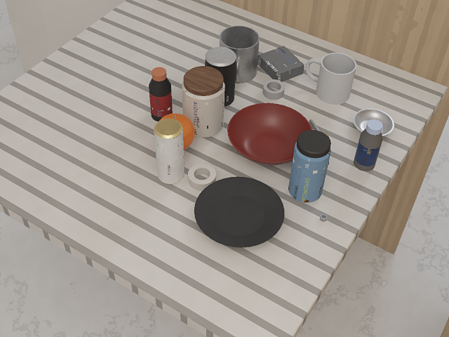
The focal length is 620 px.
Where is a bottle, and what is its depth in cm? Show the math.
Pixel: (369, 146)
Edges: (359, 142), (380, 148)
Apparent size = √((380 - 359)² + (148 - 142)²) = 22 px
Real size ≈ 4.2 cm
Distance from the camera = focal length × real size / apparent size = 620 × 4.2 / 22 = 118.4 cm
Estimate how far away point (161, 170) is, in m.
1.202
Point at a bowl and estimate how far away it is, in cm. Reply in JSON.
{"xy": [266, 133], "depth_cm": 132.7}
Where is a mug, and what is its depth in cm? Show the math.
Pixel: (243, 55)
Edges: (239, 25), (239, 83)
Apparent size = 83 - 25 = 58 px
Real size ≈ 13.2 cm
Distance from the camera = focal length × real size / apparent size = 620 × 13.2 / 58 = 141.1 cm
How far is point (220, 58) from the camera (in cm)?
130.5
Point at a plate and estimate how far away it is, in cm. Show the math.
Pixel: (239, 212)
Edges: (194, 212), (284, 212)
Apparent size = 284 - 194 = 90 px
Real size ≈ 16.7 cm
Distance from the camera = focal length × real size / apparent size = 620 × 16.7 / 90 = 115.0 cm
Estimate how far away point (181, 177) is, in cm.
122.6
